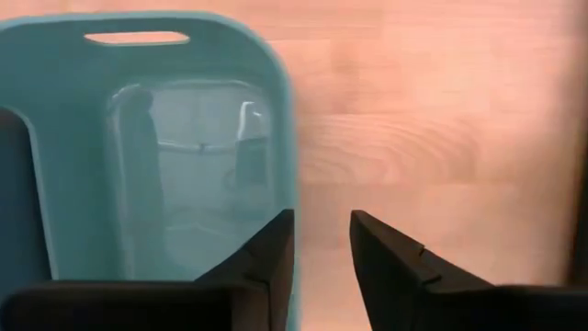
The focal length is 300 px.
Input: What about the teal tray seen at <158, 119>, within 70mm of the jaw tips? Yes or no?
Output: no
